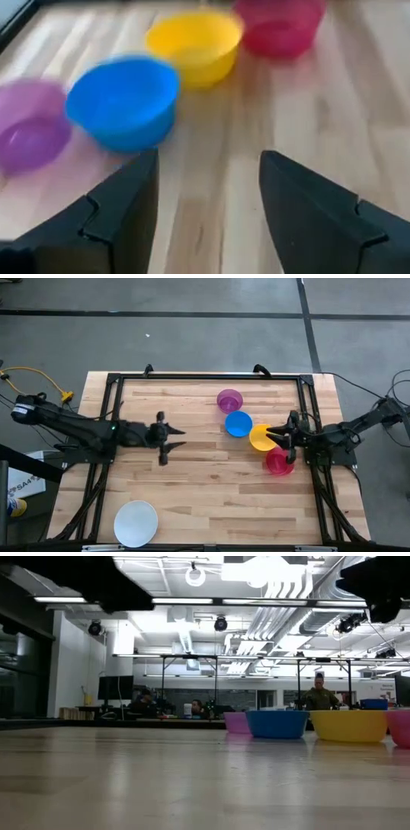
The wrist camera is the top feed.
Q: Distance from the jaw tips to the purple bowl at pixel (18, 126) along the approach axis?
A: 31.8 cm ahead.
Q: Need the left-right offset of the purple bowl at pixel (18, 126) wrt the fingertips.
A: 20.7 cm left.
